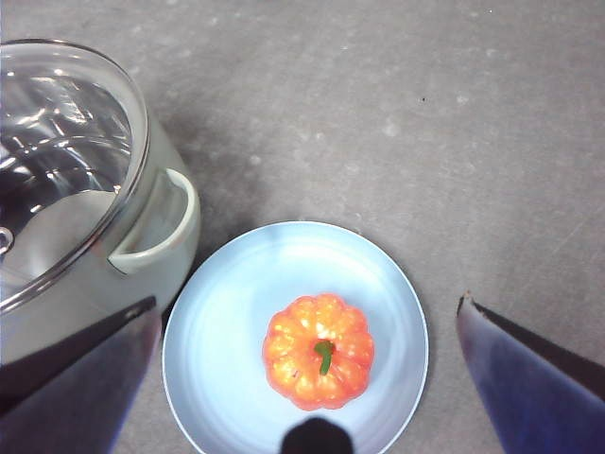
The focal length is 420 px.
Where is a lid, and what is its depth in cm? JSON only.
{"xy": [74, 117], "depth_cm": 35.0}
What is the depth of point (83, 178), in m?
0.396
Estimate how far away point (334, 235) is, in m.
0.366
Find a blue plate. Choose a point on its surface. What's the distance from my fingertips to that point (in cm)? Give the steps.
Where the fingertips would meet: pixel (309, 308), depth ≈ 13.4 cm
Blue plate: pixel (228, 410), depth ≈ 31.9 cm
Forward = object depth - fingertip depth = 31.9 - 13.4 = 18.5 cm
Right of the fingertips ≈ -6.1 cm
Down from the fingertips ≈ 11.2 cm
Total distance = sqrt(forward^2 + right^2 + down^2) = sqrt(18.5^2 + (-6.1)^2 + 11.2^2) = 22.5 cm
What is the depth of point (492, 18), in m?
0.523
